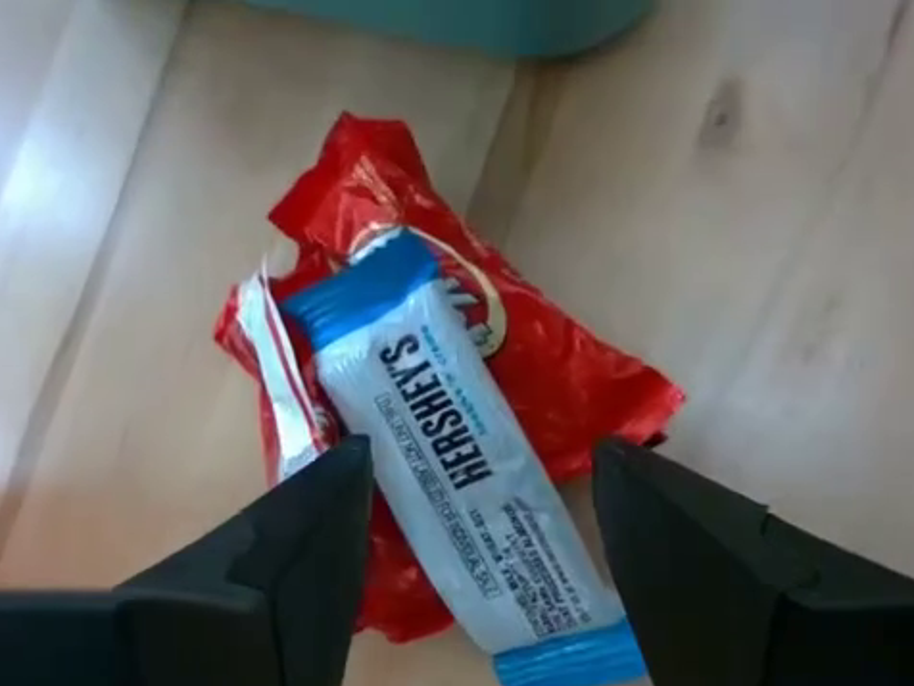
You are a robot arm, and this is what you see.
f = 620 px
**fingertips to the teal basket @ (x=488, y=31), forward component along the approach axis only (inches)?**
1.9

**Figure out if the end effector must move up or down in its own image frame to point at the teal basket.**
up

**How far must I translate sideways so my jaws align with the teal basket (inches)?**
0.1 right

